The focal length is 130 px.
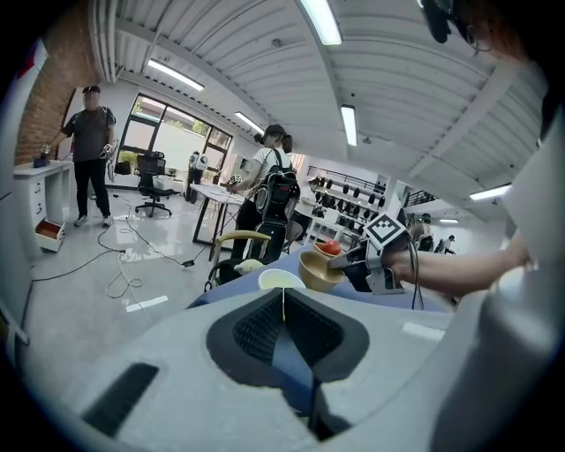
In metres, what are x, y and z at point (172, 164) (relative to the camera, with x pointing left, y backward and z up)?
(3.390, -3.194, 1.804)

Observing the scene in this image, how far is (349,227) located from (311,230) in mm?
1481

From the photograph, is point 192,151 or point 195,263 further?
point 192,151

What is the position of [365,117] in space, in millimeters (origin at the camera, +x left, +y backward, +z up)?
(-1554, -1877, 1992)

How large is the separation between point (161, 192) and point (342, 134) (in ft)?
13.53

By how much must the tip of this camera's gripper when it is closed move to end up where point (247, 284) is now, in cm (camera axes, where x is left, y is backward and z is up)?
(8.4, -15.6, -7.8)

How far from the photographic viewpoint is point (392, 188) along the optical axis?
10.456ft

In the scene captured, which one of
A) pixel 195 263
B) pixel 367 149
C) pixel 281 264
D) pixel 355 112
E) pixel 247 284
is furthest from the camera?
pixel 367 149

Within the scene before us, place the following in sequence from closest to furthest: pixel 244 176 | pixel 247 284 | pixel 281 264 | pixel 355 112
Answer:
pixel 247 284, pixel 281 264, pixel 355 112, pixel 244 176

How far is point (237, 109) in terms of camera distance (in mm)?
2949

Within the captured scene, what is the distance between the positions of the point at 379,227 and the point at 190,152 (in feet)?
16.87

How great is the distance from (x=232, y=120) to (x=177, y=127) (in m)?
1.83

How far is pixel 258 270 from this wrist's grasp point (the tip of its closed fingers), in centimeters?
24.0

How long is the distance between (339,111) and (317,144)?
7.240 feet

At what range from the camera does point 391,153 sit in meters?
2.53

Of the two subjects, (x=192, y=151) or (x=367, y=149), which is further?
(x=192, y=151)

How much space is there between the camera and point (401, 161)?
2.64 metres

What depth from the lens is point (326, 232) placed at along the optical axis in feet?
11.68

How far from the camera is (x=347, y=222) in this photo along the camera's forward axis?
344.8 cm

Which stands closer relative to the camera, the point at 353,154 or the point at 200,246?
the point at 200,246

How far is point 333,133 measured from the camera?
9.658 feet

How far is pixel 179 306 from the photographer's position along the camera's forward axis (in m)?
0.78

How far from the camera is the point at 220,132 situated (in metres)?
3.98

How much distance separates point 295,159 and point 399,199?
16.445 feet

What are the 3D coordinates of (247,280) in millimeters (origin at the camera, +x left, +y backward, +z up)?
(80, -279, -127)

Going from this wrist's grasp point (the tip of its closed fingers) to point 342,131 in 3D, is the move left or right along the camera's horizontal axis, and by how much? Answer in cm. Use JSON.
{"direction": "right", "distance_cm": 141.4}

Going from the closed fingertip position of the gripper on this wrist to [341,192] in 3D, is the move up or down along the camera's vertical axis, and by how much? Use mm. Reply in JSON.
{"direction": "up", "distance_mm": 913}
